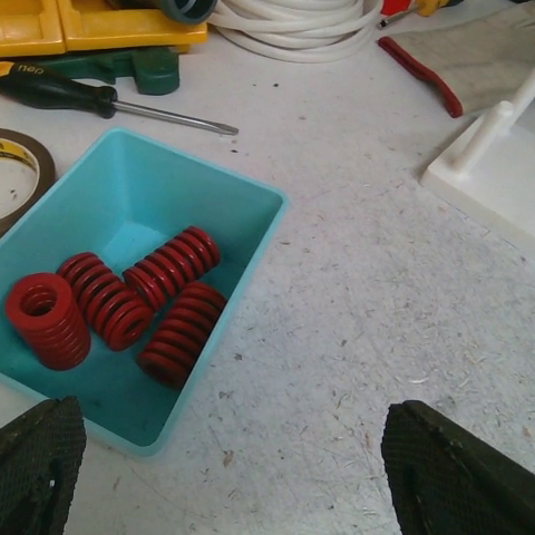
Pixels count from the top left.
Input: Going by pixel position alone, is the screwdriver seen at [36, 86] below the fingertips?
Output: No.
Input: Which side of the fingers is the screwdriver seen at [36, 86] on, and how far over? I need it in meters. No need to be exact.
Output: Looks like 0.16 meters to the left.
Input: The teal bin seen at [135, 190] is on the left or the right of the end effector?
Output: For the teal bin seen at [135, 190], it's left.
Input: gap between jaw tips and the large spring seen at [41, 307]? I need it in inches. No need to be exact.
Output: 6 inches from the fingertips.
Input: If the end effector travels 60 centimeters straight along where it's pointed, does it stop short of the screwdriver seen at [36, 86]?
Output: No
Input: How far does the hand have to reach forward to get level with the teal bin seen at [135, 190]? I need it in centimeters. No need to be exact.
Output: 19 centimeters from the fingertips.
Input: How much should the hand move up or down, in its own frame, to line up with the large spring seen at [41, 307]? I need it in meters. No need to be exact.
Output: Move the gripper 0.03 meters down.
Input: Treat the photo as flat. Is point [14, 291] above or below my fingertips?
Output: In the photo, point [14, 291] is above the fingertips.
